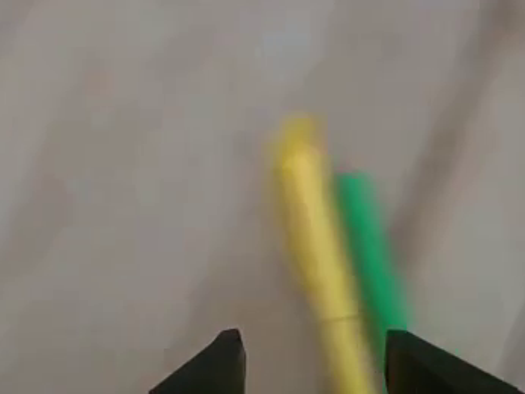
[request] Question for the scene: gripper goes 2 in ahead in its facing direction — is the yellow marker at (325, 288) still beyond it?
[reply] No
